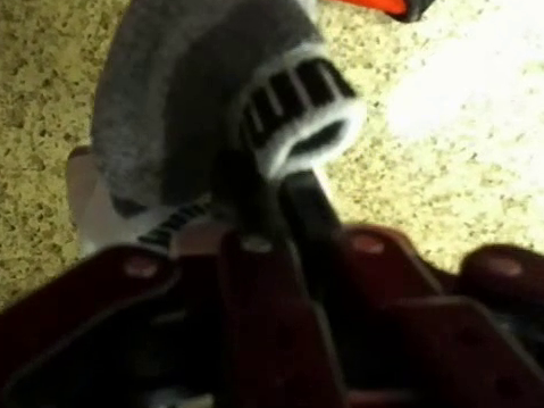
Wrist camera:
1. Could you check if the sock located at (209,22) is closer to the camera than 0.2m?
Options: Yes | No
Yes
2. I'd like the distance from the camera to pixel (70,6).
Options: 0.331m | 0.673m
0.331m
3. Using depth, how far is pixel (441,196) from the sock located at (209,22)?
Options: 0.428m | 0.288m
0.288m
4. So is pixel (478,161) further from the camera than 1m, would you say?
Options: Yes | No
No
